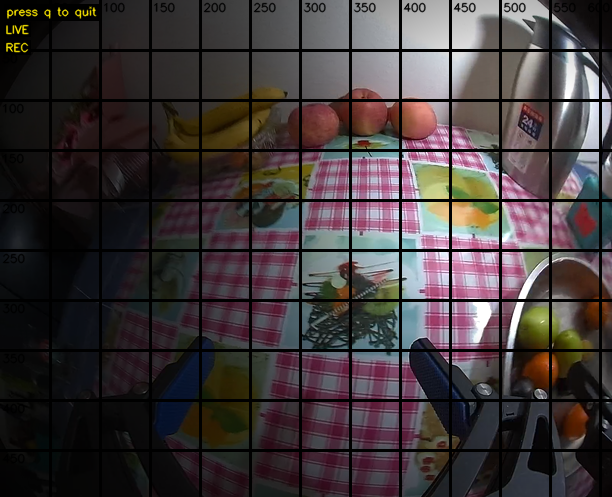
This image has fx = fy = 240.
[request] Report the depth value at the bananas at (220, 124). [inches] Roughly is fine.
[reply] 12
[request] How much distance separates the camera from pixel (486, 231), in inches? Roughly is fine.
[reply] 8
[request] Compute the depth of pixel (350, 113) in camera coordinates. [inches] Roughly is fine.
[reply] 11
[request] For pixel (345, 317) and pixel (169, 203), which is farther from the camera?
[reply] pixel (169, 203)
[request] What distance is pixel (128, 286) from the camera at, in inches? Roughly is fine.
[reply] 11
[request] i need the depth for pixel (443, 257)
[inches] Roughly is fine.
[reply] 8
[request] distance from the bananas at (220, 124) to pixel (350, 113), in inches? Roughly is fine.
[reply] 8
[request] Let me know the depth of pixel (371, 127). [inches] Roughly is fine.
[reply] 12
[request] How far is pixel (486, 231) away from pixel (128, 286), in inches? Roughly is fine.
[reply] 19
